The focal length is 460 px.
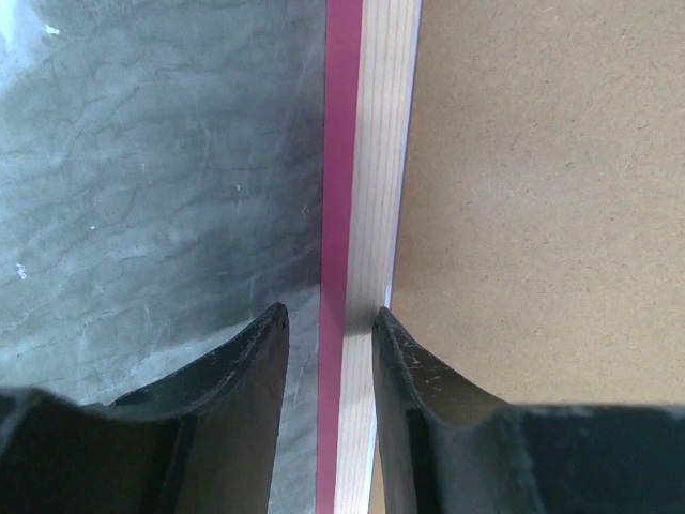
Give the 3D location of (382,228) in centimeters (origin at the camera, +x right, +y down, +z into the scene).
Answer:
(1.3, -0.9, 15.2)

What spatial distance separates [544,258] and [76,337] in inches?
6.40

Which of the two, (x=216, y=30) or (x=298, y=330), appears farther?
(x=298, y=330)

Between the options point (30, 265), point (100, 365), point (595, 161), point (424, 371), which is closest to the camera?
point (424, 371)

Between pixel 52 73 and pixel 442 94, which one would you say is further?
pixel 442 94

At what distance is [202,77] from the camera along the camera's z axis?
0.112 m

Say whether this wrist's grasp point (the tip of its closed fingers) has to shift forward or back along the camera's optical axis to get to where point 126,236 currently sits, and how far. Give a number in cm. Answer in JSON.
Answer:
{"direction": "back", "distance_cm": 2.6}

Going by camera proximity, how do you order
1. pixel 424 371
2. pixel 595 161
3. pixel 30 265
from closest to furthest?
pixel 424 371, pixel 30 265, pixel 595 161

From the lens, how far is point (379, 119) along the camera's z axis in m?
0.133

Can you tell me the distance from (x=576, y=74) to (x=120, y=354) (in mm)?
166

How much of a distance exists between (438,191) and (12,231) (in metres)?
0.125

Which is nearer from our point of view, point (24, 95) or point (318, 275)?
point (24, 95)

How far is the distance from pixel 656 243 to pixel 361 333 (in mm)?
119

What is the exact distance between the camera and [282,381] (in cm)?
13.0

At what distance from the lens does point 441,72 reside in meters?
0.140

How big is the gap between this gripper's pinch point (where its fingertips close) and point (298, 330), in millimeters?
22

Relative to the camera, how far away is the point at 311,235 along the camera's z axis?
14.8cm

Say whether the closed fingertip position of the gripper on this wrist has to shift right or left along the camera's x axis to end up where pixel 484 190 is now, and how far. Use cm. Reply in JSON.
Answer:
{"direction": "right", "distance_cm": 5.5}

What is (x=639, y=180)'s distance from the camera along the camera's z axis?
163mm

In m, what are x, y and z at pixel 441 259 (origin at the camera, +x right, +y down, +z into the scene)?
(0.038, 0.001, 0.177)

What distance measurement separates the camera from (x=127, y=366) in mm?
143

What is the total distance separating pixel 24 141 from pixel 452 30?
114mm

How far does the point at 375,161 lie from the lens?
13.9 cm

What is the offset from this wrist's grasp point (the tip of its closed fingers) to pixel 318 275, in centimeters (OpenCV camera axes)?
(-0.4, -1.2, 0.9)

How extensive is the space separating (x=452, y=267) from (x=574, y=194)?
0.167 ft

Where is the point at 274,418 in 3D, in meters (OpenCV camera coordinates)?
(-0.017, 0.041, 0.117)

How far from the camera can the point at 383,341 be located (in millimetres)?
113
